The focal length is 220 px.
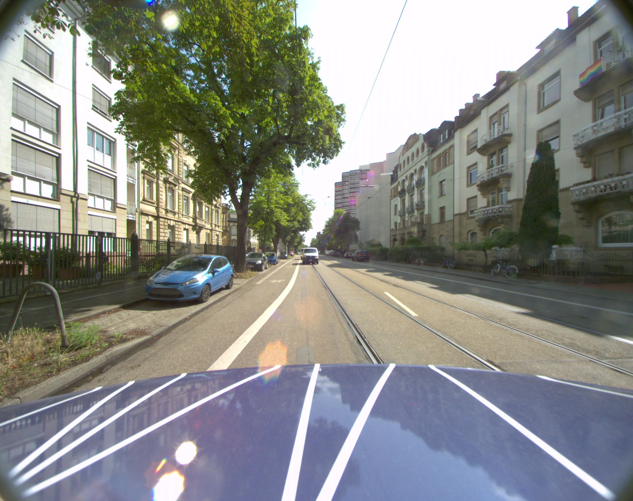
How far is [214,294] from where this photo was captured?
770 cm

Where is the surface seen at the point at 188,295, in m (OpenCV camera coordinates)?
(-3.72, 1.22, 6.40)

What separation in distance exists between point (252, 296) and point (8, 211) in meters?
12.7

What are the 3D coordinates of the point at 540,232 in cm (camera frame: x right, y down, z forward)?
(1183, -109, 1181)

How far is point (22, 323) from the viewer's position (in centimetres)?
483

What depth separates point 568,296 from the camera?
8.56 meters

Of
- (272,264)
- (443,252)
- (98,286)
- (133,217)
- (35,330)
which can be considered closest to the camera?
(35,330)

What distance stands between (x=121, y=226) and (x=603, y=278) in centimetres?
2936

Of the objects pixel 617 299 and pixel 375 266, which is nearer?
pixel 617 299

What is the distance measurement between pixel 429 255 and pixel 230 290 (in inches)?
934

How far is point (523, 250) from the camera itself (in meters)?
12.6

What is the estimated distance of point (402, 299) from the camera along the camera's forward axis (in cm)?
753

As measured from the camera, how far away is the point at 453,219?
26897 millimetres

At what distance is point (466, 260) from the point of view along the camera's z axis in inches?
976

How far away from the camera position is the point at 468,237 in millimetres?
24669

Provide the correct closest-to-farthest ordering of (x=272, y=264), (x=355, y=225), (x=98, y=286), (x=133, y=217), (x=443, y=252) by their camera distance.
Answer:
(x=98, y=286)
(x=133, y=217)
(x=272, y=264)
(x=443, y=252)
(x=355, y=225)

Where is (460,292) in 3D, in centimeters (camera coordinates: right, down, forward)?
(581, 159, 903)

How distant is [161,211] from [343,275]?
61.6 feet

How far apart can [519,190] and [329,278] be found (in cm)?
1813

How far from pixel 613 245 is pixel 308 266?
812 inches

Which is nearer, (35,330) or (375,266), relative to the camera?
(35,330)

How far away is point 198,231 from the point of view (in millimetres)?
29732

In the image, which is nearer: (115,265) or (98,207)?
(115,265)
